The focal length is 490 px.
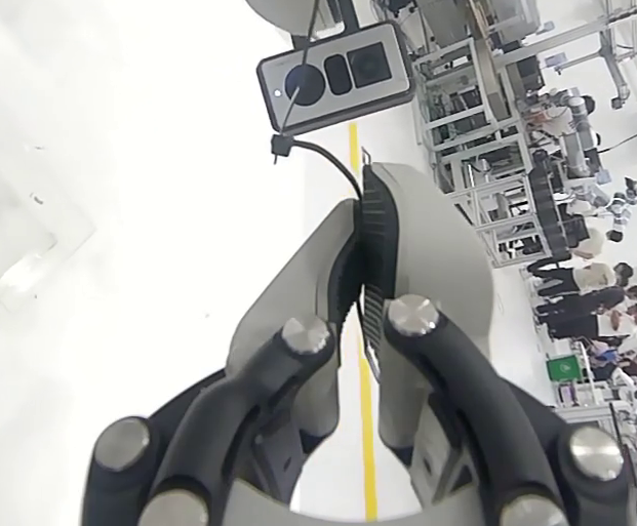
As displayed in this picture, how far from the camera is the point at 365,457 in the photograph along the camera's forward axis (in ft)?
7.466

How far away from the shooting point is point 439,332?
85 mm

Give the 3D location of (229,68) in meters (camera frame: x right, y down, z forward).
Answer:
(-0.124, -0.277, 0.667)

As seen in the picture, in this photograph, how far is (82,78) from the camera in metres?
0.445

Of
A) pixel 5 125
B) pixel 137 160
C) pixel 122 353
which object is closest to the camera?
pixel 5 125

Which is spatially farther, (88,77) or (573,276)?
(573,276)

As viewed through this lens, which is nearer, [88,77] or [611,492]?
[611,492]

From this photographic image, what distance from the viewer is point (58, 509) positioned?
366mm

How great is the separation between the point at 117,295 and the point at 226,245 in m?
0.170

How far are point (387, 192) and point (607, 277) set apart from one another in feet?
20.233

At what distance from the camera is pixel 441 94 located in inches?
184.22

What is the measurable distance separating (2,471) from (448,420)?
36.2cm

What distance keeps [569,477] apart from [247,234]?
578 millimetres

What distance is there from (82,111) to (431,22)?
4653 millimetres

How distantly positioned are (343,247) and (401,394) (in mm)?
34

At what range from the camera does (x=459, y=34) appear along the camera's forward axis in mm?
4403

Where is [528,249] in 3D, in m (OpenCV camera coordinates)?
(1.744, -0.117, 3.966)

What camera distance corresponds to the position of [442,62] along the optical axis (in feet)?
15.193

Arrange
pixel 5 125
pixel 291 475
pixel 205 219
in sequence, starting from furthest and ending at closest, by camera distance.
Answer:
1. pixel 205 219
2. pixel 5 125
3. pixel 291 475

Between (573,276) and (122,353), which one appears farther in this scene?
(573,276)

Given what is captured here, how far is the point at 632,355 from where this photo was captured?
5764 millimetres

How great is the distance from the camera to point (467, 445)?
75mm

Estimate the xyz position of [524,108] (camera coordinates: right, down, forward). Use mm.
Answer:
(1959, -1453, 4364)
